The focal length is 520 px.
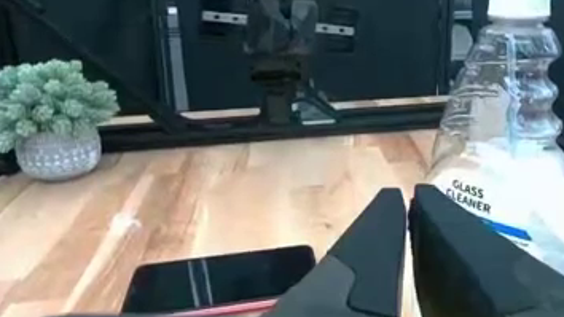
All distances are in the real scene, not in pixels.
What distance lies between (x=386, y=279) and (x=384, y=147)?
0.657 m

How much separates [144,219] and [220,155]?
186mm

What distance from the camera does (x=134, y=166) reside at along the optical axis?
711 mm

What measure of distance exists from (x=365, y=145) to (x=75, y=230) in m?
0.373

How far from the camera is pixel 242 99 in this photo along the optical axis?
1.497 metres

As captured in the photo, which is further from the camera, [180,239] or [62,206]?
[62,206]

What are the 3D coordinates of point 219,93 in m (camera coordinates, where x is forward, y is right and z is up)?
(1.493, -0.173, 0.187)

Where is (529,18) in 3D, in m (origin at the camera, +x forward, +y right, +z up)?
(0.244, 0.126, 0.071)

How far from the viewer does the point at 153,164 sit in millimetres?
712

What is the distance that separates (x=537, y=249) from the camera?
25.7 cm

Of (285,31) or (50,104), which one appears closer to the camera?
(285,31)

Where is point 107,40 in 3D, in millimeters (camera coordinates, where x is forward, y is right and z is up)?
(1429, -459, 316)

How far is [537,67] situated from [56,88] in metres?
0.552

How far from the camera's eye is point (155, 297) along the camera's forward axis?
0.423 meters

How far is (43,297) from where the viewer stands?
44.8cm

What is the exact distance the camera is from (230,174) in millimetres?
660

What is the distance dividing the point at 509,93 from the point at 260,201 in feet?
1.183

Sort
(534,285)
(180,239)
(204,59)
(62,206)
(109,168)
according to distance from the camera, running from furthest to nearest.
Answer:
(204,59), (109,168), (62,206), (180,239), (534,285)

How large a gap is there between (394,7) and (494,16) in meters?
1.276

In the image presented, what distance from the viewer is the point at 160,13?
1404 millimetres

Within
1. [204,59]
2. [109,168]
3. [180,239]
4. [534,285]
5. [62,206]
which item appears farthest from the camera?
[204,59]

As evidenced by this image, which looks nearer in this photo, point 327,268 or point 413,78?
point 327,268

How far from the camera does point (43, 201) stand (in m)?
0.629
